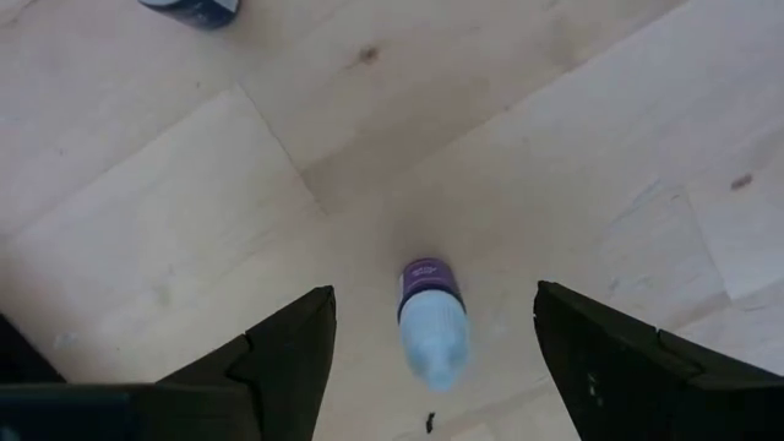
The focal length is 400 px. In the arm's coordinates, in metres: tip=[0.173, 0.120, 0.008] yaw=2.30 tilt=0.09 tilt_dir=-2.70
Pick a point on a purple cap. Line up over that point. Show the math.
Purple cap: at (430, 321)
Where the gripper would land: (432, 294)
Gap right in the picture ≈ -0.002 m
Gap up in the picture ≈ 0.001 m
Picture right, in the arm's axes = (cos(yaw), sin(yaw)) = (cos(2.30), sin(2.30)) = (-0.666, 0.746)
Picture up, in the arm's axes = (-sin(yaw), cos(yaw)) = (-0.746, -0.666)
Move = gap right × picture right + gap up × picture up = -0.002 × (-0.666, 0.746) + 0.001 × (-0.746, -0.666) = (0.001, -0.002) m
Target = tip + move = (0.173, 0.120) + (0.001, -0.002) = (0.174, 0.118) m
Length of the move = √(0.001² + (-0.002)²) = 0.002 m
Lined up before moving (within 0.02 m)? 0.002 < 0.02, so yes
